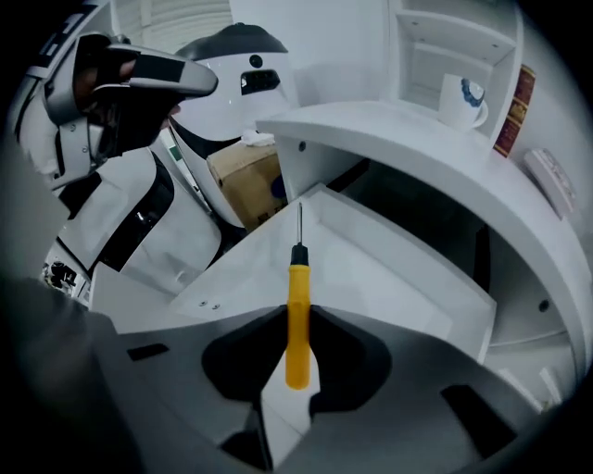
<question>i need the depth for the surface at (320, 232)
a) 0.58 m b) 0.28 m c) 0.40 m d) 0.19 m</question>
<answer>b</answer>
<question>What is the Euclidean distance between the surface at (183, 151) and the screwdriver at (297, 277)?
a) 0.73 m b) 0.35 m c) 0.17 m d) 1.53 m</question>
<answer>a</answer>
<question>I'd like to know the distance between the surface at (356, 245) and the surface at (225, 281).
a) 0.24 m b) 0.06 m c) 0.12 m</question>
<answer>a</answer>
